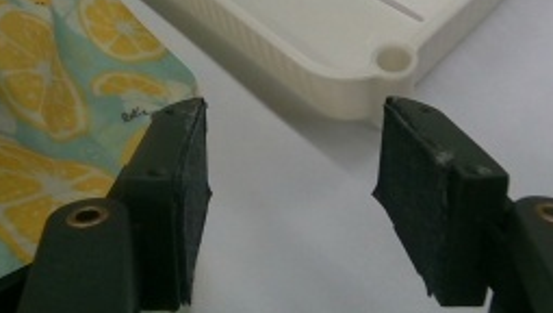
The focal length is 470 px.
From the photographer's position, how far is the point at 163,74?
0.219 m

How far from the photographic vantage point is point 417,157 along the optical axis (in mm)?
85

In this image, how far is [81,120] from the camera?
195mm

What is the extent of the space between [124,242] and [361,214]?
0.438 feet

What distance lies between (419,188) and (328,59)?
0.145 metres

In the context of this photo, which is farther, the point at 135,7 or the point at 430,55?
the point at 135,7

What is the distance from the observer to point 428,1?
22.6 cm

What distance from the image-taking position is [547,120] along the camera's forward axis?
0.189 metres

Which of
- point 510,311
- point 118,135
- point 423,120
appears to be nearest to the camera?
point 510,311

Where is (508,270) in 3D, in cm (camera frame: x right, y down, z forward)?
(3.4, 1.7, 7.1)

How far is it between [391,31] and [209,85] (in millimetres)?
92

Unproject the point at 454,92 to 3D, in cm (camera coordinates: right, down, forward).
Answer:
(7.7, -2.8, 20.3)

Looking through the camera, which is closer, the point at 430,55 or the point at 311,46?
the point at 430,55

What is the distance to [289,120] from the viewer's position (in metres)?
0.214

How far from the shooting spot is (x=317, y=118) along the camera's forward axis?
0.211m

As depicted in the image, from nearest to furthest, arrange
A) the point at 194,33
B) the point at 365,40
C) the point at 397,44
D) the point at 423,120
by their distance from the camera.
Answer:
the point at 423,120 < the point at 397,44 < the point at 365,40 < the point at 194,33

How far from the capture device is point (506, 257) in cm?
7.1

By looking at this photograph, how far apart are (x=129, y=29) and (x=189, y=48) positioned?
0.115 ft

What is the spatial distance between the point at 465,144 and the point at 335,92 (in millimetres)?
104

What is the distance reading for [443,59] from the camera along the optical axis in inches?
8.35

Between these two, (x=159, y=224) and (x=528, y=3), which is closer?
(x=159, y=224)

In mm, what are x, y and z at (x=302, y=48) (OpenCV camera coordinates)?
(13, -53, 228)

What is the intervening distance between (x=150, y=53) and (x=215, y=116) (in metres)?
0.044
